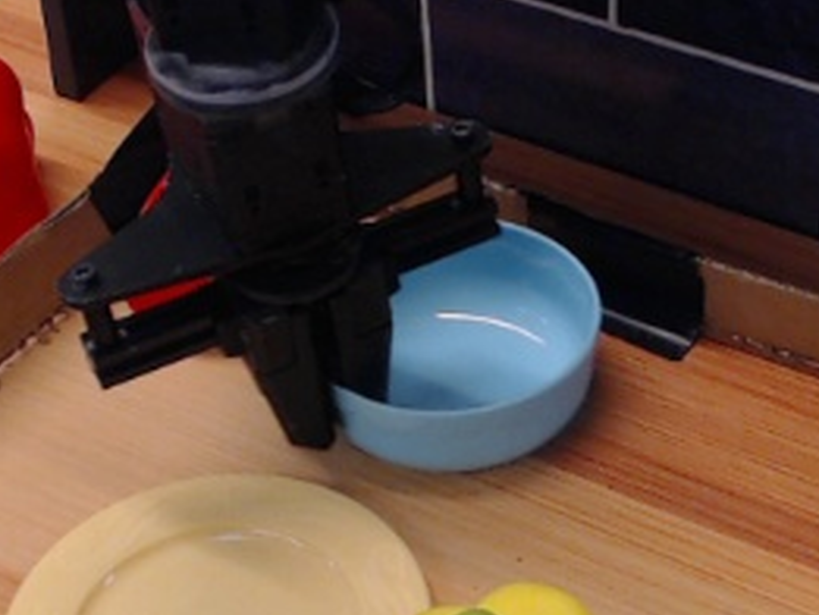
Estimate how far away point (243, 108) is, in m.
0.383
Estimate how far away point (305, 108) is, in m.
0.400
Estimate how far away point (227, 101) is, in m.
0.382
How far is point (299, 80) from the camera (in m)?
0.385
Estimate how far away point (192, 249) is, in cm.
42.1
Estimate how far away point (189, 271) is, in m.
0.418
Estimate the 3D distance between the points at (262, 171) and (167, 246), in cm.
3.2
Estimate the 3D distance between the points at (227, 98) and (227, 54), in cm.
0.9
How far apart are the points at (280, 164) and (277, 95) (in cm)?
2.6
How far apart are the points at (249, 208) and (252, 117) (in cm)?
3.0
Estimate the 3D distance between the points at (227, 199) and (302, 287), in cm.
4.0
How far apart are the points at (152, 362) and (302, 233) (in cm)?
4.8
